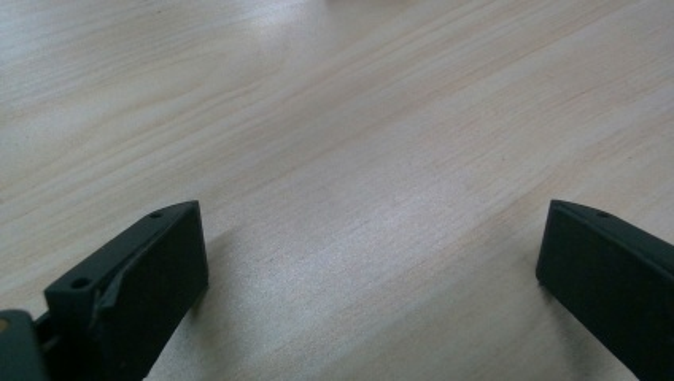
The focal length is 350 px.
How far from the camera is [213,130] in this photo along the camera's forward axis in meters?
0.123

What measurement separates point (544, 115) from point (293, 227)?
0.327 ft

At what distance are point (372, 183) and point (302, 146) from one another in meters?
0.028

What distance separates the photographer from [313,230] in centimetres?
10.7

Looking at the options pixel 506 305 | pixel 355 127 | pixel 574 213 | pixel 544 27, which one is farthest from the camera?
pixel 544 27

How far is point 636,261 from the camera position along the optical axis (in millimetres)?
60

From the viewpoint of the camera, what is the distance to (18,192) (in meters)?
0.113

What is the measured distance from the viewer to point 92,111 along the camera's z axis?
12.8cm

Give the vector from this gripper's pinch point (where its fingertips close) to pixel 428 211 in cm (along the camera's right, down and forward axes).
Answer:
(1.9, -0.1, -0.4)

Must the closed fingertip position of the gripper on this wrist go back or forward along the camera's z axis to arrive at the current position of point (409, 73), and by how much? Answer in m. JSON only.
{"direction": "forward", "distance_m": 0.021}

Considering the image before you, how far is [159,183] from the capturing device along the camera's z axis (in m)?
0.115

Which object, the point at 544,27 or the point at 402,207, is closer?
the point at 402,207

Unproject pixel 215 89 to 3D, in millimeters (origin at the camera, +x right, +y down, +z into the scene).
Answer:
(-47, -39, 132)

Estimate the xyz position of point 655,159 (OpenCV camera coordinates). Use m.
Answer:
(0.109, -0.011, 0.117)

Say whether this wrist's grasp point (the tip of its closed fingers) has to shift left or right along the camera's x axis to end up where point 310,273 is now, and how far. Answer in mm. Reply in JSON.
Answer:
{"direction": "left", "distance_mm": 17}

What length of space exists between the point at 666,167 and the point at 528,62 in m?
0.060

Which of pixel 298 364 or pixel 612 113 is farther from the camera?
pixel 612 113

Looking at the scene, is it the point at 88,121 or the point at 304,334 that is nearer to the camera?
the point at 304,334

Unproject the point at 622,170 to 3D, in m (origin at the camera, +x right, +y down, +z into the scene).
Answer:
(0.096, -0.007, 0.115)

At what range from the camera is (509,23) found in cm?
14.8

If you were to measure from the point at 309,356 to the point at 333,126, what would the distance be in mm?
75

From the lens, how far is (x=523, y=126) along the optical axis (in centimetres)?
12.3

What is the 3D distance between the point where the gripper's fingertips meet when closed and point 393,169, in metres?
0.018

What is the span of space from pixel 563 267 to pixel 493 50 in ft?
0.322

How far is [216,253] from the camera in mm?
104

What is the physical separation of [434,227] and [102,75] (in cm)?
13.9

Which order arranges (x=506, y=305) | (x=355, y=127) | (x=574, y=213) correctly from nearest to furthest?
1. (x=574, y=213)
2. (x=506, y=305)
3. (x=355, y=127)
